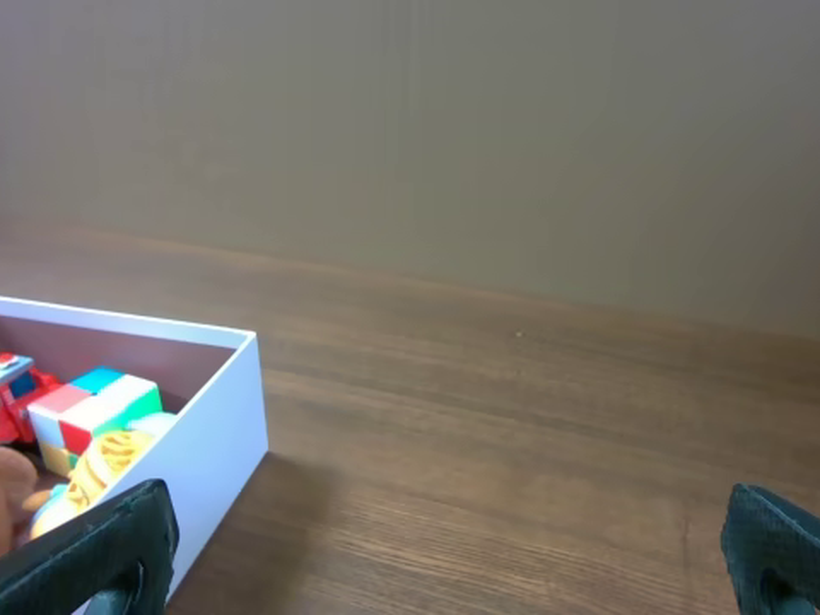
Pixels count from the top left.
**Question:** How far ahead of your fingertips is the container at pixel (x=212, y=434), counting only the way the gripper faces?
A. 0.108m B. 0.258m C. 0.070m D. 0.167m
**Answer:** D

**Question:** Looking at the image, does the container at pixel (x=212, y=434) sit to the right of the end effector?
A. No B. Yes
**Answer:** A

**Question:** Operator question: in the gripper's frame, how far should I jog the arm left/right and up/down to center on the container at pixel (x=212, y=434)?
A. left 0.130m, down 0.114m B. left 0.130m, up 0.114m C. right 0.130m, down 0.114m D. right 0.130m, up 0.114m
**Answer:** A

